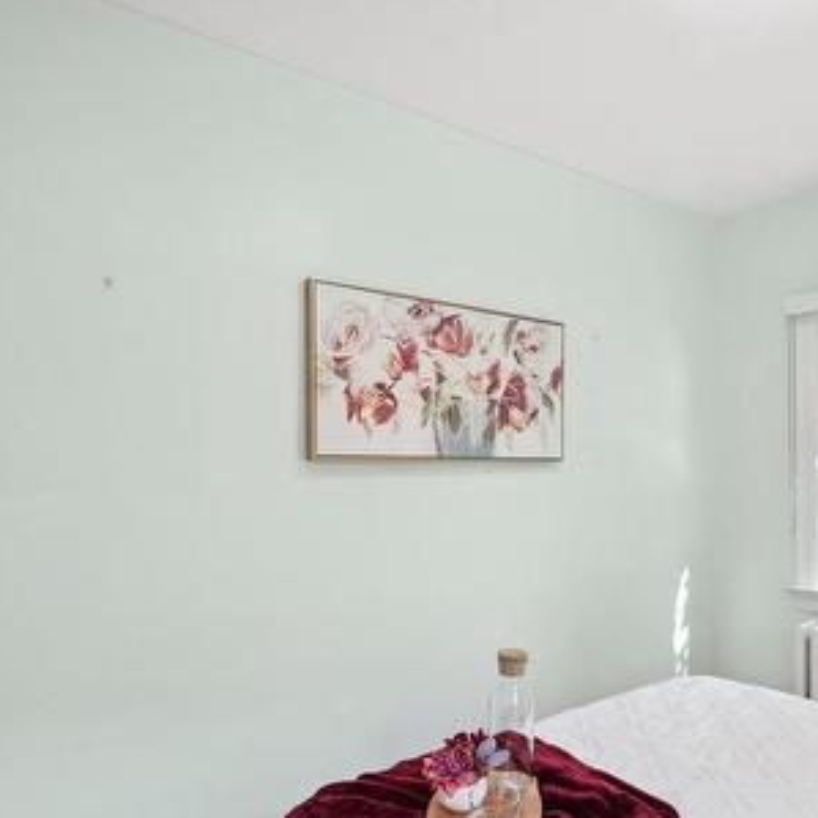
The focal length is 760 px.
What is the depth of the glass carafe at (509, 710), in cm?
161.5
